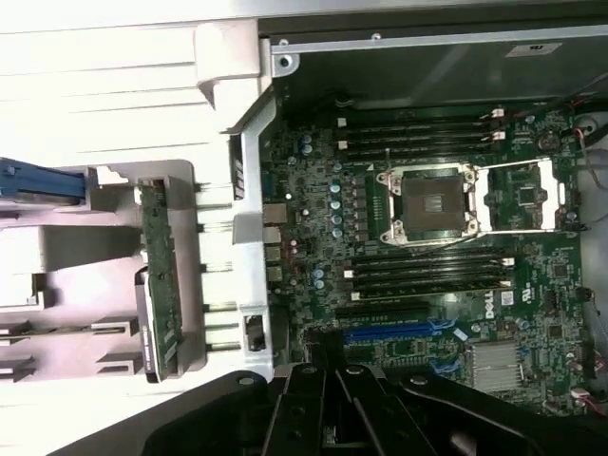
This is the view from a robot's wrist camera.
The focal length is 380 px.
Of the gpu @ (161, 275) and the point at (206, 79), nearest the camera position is the point at (206, 79).
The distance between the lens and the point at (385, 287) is 35 centimetres.
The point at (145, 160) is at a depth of 37 centimetres.
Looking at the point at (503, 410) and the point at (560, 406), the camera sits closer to the point at (503, 410).
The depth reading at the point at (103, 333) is 34 centimetres.
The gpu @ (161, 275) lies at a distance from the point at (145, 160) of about 13 centimetres.
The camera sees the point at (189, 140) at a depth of 37 centimetres.
